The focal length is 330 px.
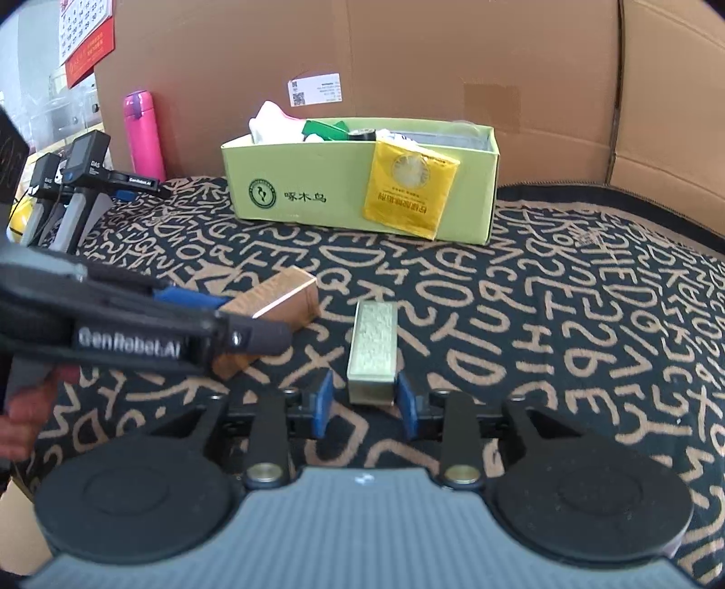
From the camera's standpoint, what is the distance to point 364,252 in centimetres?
29.5

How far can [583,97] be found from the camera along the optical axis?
0.947 ft

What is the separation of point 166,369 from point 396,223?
0.248 m

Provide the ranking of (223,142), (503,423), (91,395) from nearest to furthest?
(503,423) → (91,395) → (223,142)

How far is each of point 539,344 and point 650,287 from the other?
0.159 meters

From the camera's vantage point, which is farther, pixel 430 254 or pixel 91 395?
pixel 430 254

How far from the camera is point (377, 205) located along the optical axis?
0.298 m

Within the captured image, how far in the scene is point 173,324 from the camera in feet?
0.308

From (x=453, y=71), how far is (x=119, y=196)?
53.0 centimetres

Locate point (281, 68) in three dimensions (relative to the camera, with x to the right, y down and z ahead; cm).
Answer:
(-11.5, -31.9, 38.8)

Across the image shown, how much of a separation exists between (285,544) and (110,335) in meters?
0.077

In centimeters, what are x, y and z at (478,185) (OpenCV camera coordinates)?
(9.6, -9.1, 25.9)

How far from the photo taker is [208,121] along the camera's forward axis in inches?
18.78

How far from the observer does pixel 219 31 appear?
36.7cm

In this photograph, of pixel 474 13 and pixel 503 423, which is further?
pixel 474 13

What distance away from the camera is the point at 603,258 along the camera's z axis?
266mm

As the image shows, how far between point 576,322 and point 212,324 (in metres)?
0.227

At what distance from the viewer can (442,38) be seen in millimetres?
307

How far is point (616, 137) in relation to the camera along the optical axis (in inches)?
11.55

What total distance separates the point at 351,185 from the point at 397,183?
4.6 centimetres

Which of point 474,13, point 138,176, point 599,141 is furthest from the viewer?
point 138,176

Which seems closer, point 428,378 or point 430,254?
point 428,378

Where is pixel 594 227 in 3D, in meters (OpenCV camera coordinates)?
(0.263, -0.076, 0.313)
